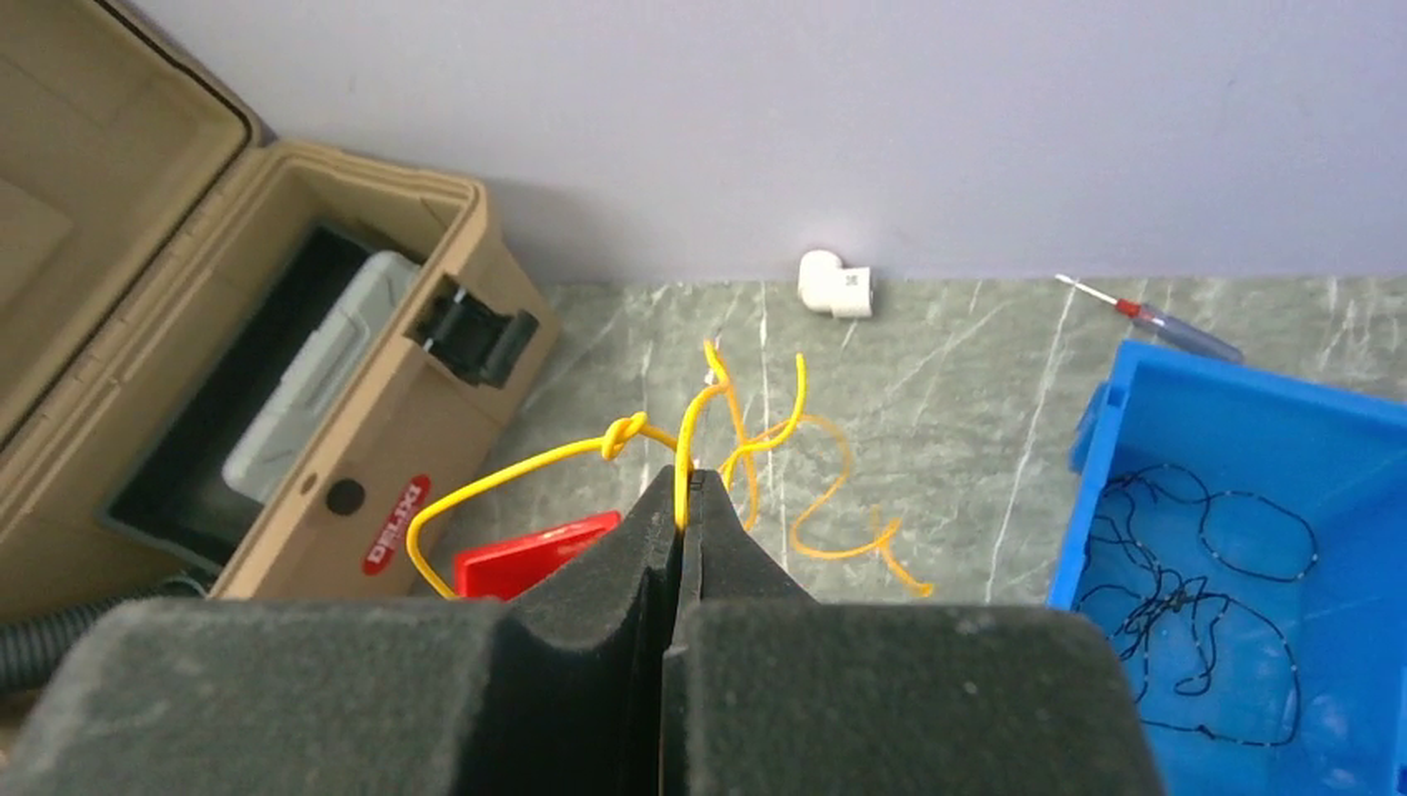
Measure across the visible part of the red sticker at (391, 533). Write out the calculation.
Physical span ≈ 7.8 cm
Edges: (368, 574), (425, 476)
Span in pixels = √((425 - 368)² + (574 - 476)²) = 113 px
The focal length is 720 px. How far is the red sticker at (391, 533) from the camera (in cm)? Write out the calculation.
Distance from the camera = focal length × physical span / span in pixels = 720 × 7.8 / 113 = 49.7 cm
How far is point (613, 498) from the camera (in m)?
0.559
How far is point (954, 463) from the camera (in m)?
0.504
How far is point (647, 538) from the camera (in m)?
0.101
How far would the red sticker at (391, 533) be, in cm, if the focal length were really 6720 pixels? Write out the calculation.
Distance from the camera = focal length × physical span / span in pixels = 6720 × 7.8 / 113 = 463.9 cm
